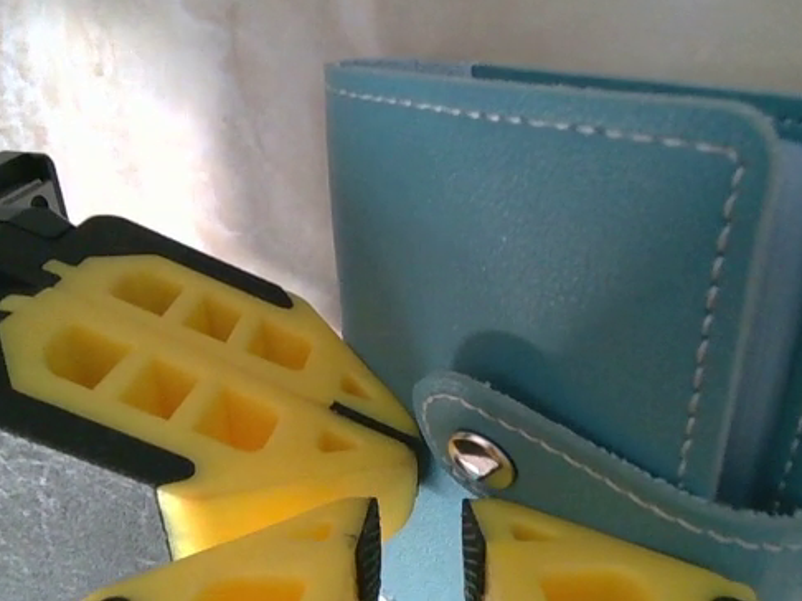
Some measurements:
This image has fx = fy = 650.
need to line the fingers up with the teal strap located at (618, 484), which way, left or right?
Right
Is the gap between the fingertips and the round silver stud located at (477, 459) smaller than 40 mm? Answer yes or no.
Yes
